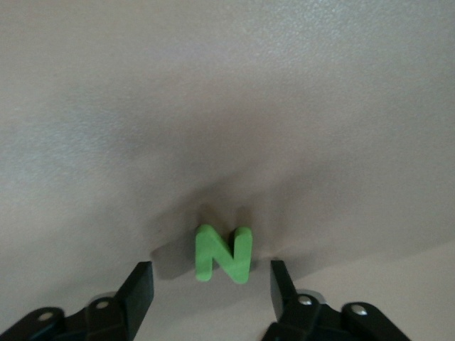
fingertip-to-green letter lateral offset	Right: 0.2 centimetres.
